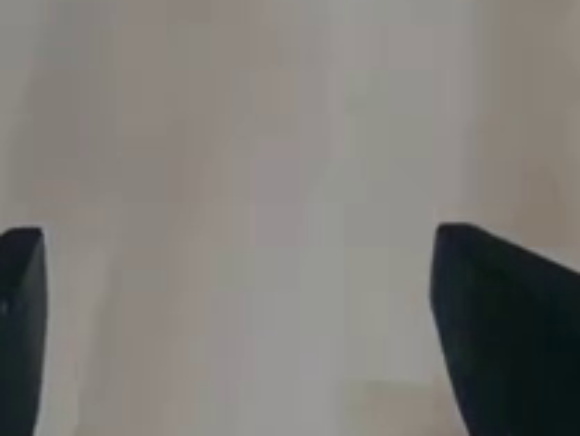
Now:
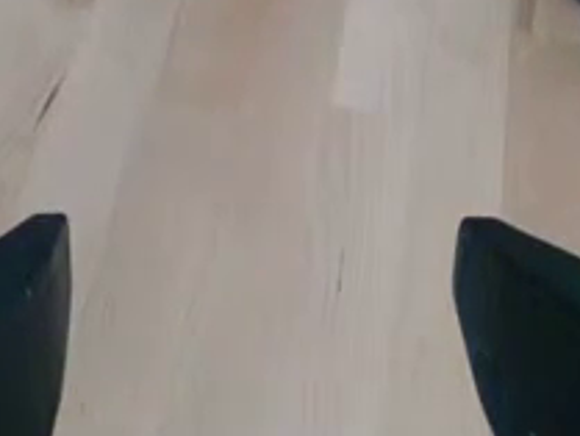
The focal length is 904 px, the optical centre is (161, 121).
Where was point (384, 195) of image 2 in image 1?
out of view
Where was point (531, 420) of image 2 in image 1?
on the gripper
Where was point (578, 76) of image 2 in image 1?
out of view
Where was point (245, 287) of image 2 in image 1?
[202, 76]
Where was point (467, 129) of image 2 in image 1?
out of view
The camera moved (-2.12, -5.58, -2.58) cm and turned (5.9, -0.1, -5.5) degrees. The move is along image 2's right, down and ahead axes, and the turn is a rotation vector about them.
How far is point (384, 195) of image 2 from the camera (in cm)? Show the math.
Match in image 1: out of view, so can't triangulate
Estimated depth ≈ 45.9 cm
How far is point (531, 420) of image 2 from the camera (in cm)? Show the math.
Match in image 1: it moves with the camera, so can't triangulate
Estimated depth ≈ 8.7 cm
